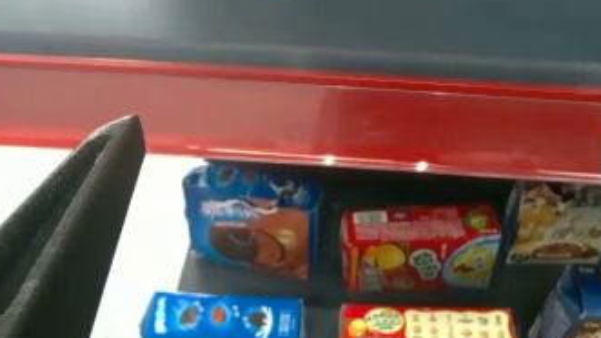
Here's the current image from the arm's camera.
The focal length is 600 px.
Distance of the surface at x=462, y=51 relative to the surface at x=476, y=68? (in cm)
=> Looks like 0.9 cm.
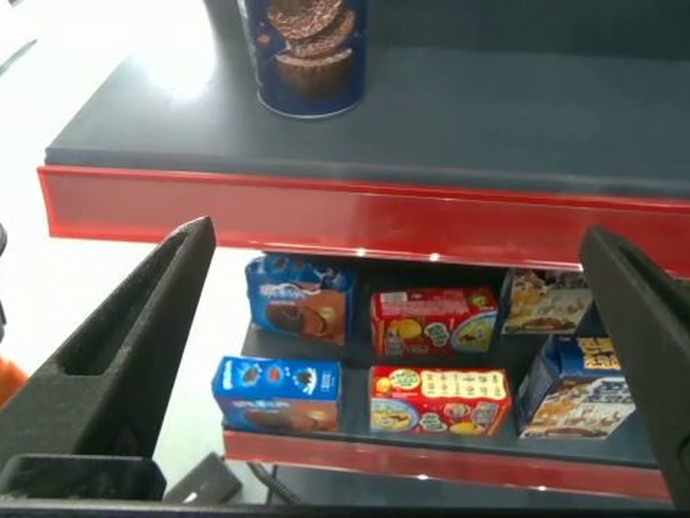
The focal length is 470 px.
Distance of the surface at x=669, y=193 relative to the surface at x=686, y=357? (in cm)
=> Looks like 16.2 cm.
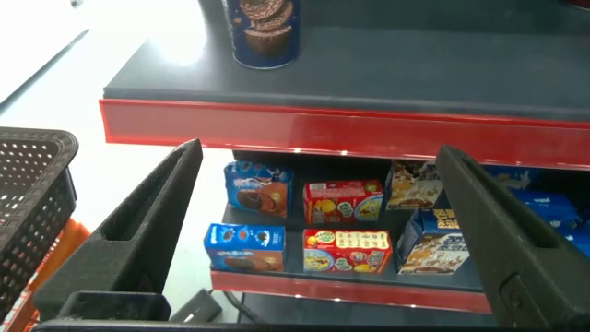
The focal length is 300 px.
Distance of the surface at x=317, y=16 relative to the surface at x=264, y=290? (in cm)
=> Looks like 41.8 cm.
